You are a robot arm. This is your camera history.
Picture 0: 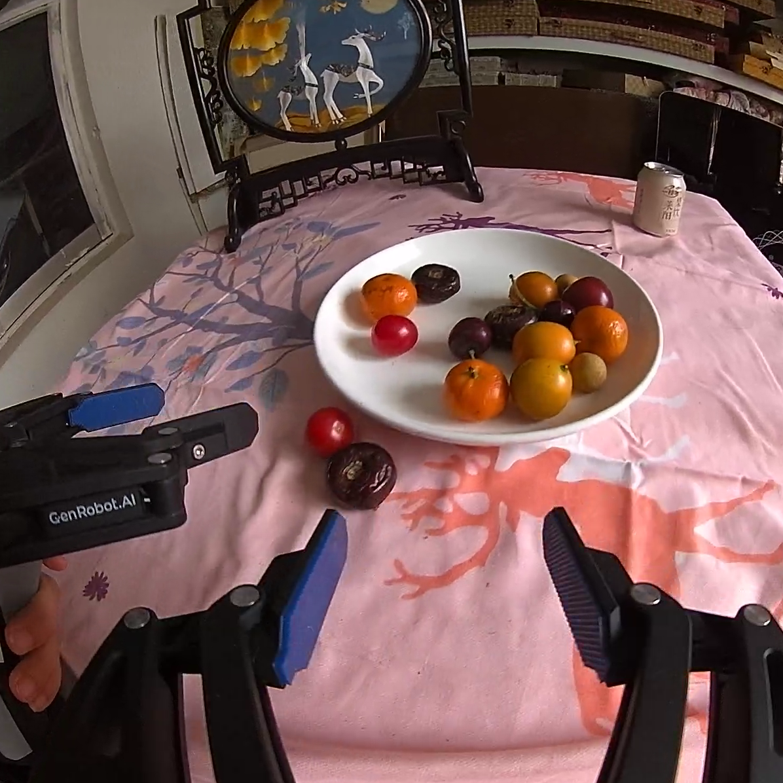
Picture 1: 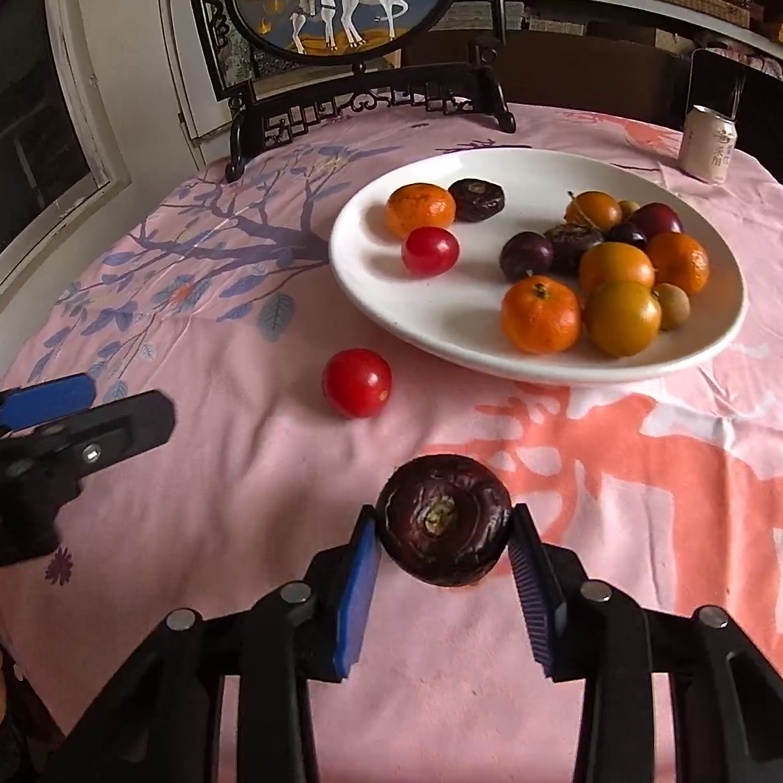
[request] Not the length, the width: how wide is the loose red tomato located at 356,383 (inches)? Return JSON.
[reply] {"value_in": 1.2}
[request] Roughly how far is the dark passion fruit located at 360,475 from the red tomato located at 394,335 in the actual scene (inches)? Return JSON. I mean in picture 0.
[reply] {"value_in": 4.2}
